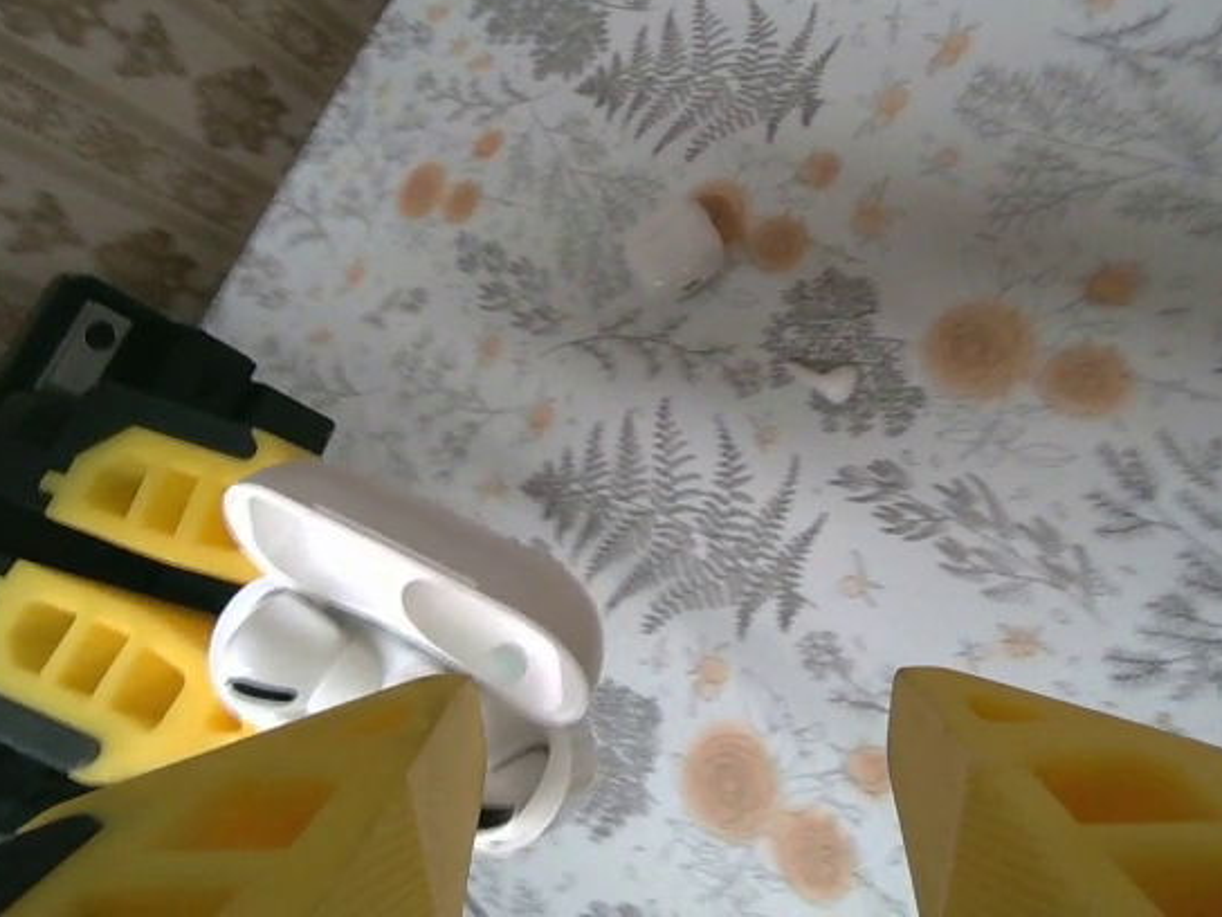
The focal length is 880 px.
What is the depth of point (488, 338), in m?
0.48
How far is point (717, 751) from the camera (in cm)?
34.6
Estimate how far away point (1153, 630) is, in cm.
28.7
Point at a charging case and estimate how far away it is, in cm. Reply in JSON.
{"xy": [441, 589], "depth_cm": 11.1}
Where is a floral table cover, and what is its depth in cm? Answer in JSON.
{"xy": [1020, 117], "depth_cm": 36.5}
